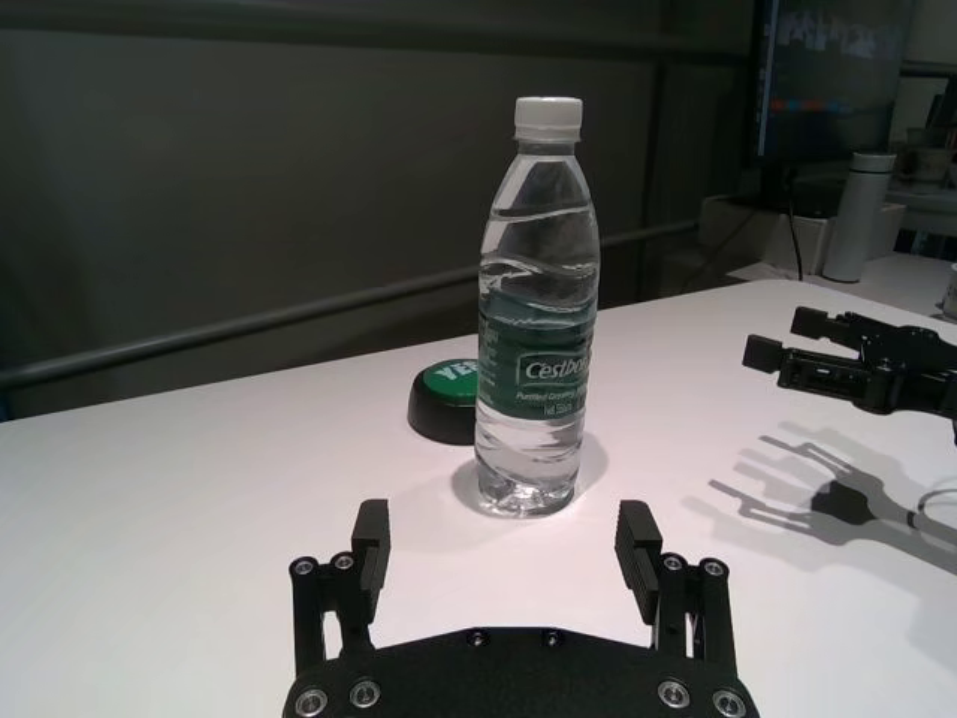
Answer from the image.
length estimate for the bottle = 23 cm
